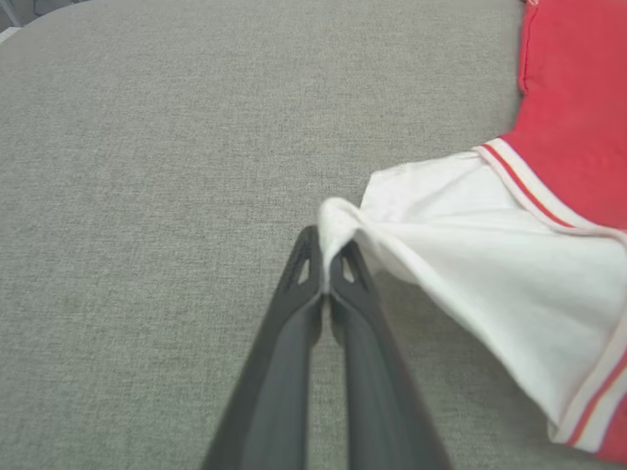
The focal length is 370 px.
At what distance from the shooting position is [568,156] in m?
0.182

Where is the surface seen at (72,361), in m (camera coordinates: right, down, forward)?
(-0.099, 0.052, 0.150)

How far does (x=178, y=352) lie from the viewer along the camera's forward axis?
151 mm

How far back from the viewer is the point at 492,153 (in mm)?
178

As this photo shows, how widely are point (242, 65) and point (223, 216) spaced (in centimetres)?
13.0

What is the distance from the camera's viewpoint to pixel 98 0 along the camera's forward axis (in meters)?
0.356

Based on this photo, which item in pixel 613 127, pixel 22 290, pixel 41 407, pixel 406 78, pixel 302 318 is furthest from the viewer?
pixel 406 78

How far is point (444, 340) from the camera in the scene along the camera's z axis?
15.1cm

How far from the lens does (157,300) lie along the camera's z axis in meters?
0.162

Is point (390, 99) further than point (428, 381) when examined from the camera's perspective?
Yes

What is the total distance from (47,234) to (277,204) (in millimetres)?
117

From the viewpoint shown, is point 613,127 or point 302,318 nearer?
point 302,318

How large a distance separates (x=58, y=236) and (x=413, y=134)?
0.647ft

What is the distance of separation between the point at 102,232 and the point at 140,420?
0.091 metres

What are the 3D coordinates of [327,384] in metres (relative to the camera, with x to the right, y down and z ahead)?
(0.006, 0.058, 0.144)

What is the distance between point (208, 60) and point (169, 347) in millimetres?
203

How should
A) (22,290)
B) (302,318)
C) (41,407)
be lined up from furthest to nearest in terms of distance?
(22,290) > (41,407) > (302,318)

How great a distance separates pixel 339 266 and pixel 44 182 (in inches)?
7.74

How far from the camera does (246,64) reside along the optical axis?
0.250m

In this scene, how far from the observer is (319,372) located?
0.476ft

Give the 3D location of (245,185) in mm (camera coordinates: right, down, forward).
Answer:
(-36, -27, 191)

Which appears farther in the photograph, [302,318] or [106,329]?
[106,329]

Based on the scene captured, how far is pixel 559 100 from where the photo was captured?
0.214 metres
